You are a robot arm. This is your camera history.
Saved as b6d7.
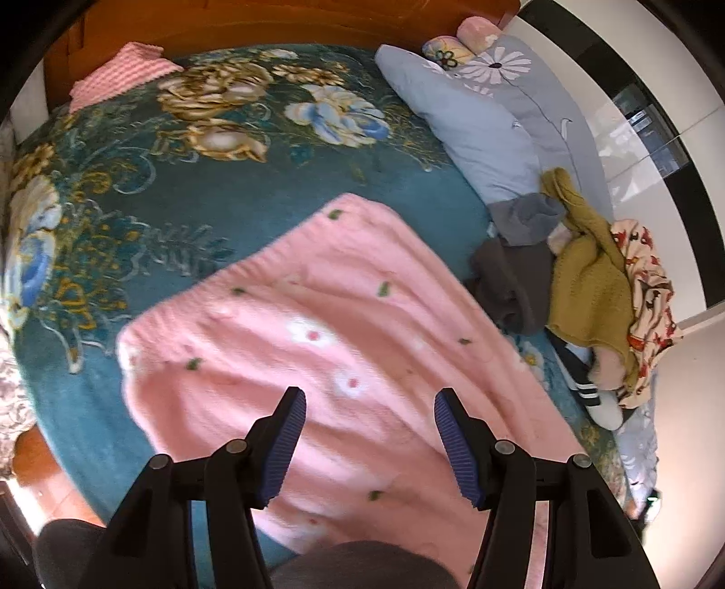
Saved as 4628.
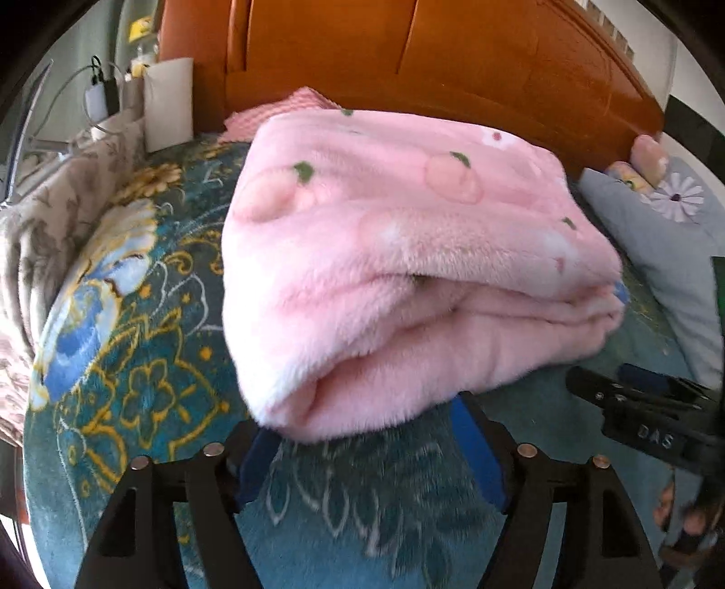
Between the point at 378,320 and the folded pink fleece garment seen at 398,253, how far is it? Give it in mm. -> 20 millimeters
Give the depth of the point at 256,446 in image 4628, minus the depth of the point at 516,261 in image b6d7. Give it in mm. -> -320 millimeters
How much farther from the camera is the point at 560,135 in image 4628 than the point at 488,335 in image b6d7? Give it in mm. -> 175 millimeters
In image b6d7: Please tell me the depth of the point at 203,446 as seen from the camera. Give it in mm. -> 159 millimeters
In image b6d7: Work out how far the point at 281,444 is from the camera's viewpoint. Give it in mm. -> 80 millimeters
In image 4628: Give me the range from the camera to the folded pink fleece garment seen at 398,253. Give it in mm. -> 74 millimeters
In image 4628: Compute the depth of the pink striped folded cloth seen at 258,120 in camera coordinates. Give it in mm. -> 346 millimeters
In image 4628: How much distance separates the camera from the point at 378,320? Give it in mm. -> 79 millimeters
